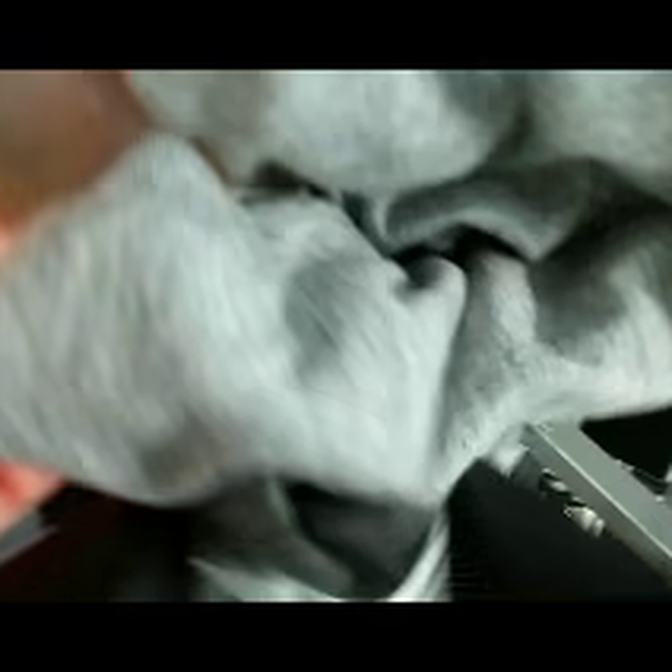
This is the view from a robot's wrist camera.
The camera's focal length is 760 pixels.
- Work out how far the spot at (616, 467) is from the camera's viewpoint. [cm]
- The spot at (616, 467) sits about 41.0 cm away.
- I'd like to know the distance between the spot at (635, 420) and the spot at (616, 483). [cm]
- Straight line: 19.0 cm.
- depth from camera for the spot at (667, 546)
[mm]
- I'd say 373 mm.
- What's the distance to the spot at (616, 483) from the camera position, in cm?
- I'd say 40.0 cm.
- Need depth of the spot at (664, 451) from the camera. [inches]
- About 21.9 in from the camera.
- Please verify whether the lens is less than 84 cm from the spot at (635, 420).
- Yes
